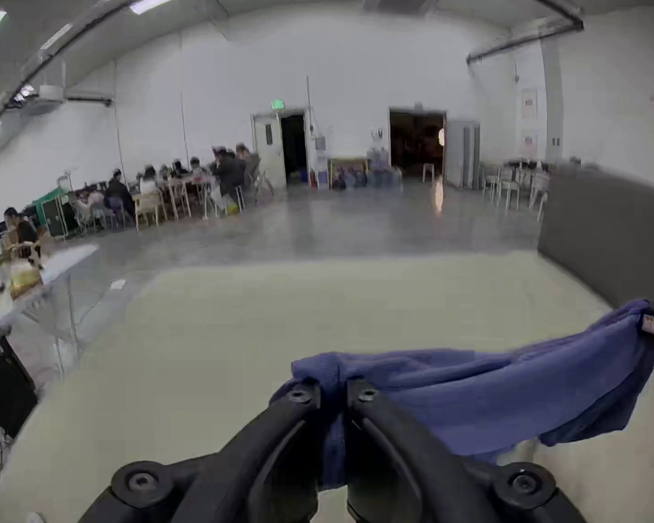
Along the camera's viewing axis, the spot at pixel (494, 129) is 587 centimetres out.
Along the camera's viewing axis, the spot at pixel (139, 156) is 589 centimetres out.
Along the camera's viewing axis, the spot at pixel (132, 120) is 542 centimetres out.
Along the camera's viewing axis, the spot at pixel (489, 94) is 545 centimetres out.
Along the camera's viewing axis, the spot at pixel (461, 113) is 576 centimetres out.
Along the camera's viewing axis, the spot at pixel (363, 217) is 373 centimetres out.
